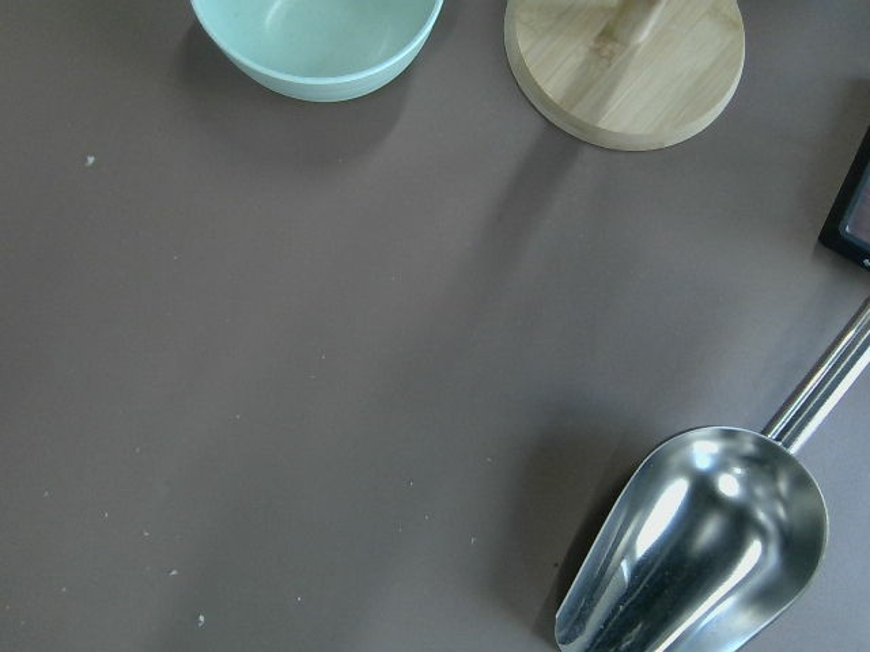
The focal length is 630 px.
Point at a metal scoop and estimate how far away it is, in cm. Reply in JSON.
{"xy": [708, 544], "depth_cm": 32.1}
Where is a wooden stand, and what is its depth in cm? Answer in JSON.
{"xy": [627, 74], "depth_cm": 37.6}
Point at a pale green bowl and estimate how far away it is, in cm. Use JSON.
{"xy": [318, 50], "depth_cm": 37.1}
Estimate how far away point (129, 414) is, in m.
0.329
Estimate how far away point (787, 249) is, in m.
0.373
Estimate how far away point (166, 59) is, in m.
0.370
